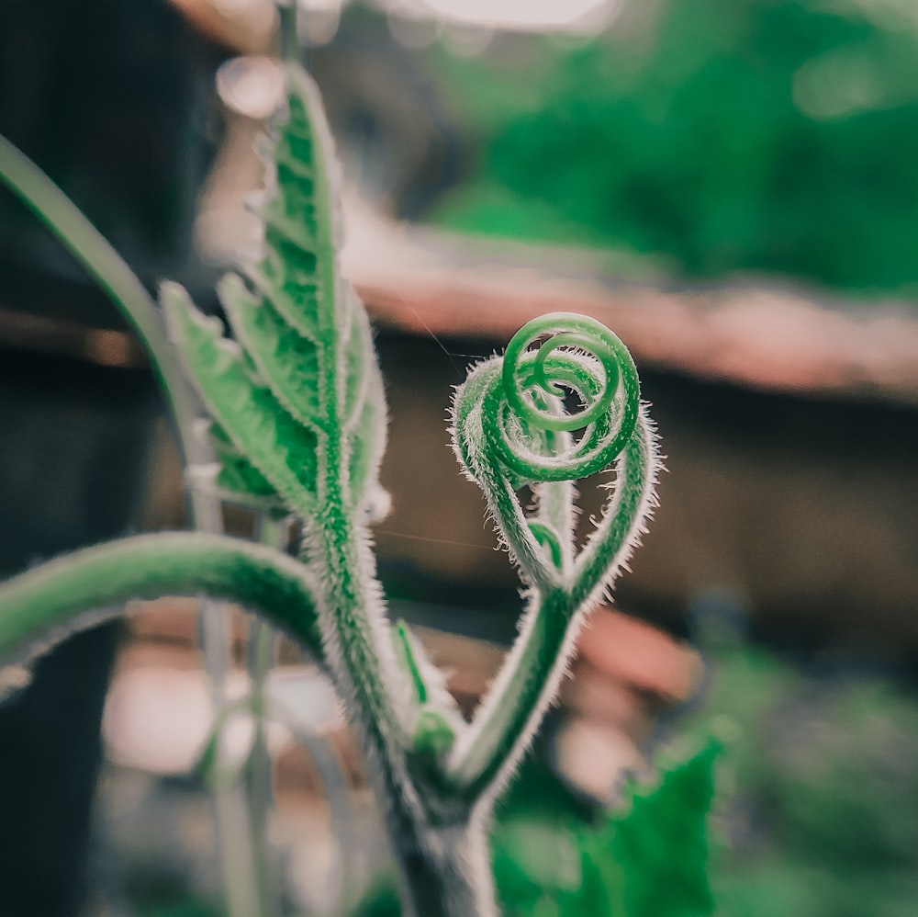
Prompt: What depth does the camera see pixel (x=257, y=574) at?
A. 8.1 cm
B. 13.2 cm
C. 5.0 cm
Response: A. 8.1 cm

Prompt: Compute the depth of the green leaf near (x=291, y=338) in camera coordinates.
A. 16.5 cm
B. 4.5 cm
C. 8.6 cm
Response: C. 8.6 cm

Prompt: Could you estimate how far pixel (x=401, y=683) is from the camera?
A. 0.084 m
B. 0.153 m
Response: A. 0.084 m

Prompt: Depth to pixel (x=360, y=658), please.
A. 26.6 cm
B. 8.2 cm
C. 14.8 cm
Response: B. 8.2 cm

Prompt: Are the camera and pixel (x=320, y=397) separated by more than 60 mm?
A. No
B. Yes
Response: B. Yes

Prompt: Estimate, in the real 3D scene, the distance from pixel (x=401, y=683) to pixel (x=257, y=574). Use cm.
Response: 1.3 cm.

